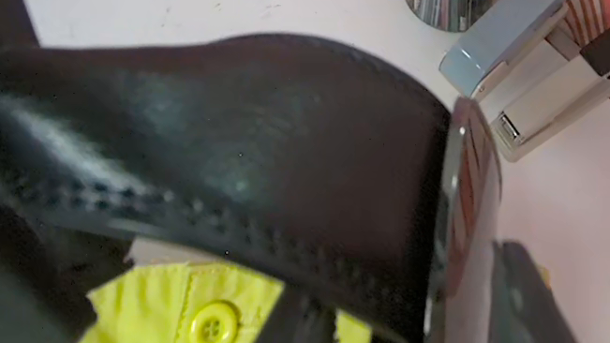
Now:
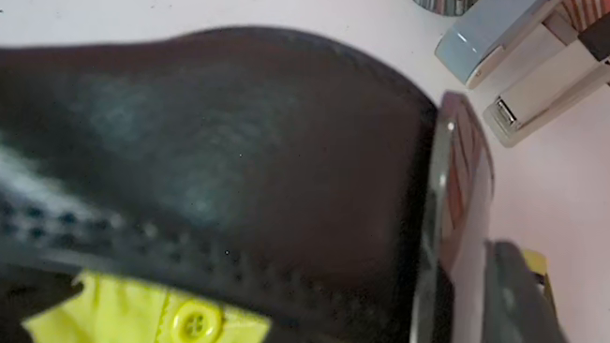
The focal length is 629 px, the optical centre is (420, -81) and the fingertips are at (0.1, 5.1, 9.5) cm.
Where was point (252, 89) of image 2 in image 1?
[282, 87]
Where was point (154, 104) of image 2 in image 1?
[198, 98]
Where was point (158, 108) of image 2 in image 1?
[202, 101]
